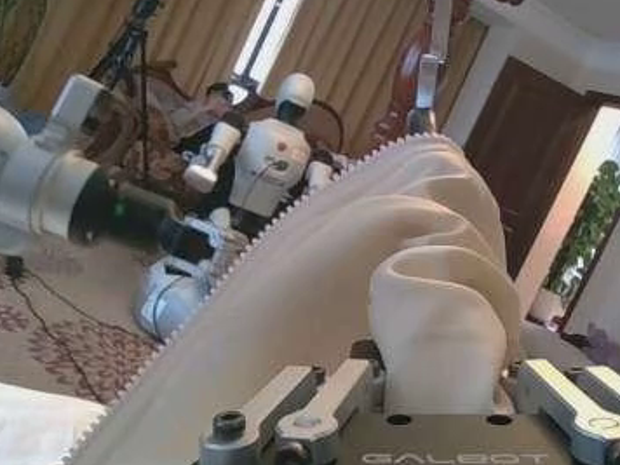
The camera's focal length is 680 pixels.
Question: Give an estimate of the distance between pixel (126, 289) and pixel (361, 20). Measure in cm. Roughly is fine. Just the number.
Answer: 306

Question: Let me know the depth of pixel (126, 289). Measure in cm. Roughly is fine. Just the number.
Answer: 303

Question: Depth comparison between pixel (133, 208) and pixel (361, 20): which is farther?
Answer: pixel (361, 20)

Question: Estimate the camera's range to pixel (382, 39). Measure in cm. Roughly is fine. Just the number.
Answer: 522

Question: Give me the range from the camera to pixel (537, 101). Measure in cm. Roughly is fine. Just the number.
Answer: 500

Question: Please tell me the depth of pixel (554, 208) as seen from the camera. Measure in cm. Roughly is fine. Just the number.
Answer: 526

